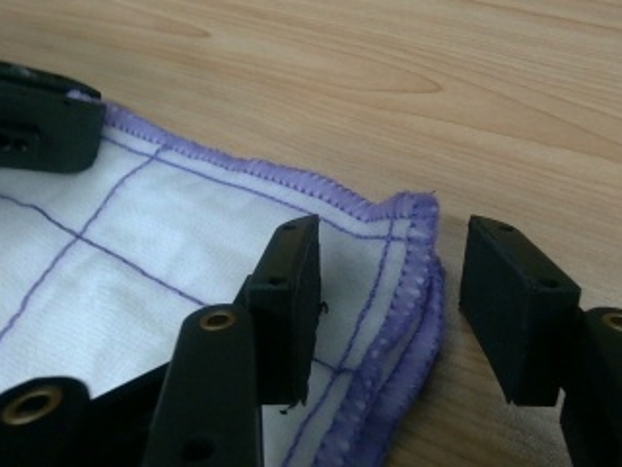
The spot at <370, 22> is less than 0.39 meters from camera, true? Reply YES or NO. YES
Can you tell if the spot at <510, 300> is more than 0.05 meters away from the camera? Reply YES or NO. YES
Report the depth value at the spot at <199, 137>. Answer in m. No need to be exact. 0.15 meters
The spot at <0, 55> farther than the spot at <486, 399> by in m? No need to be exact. 0.10 meters
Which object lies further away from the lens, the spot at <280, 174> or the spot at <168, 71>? The spot at <168, 71>
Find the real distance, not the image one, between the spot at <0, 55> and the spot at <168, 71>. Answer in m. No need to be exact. 0.08 meters
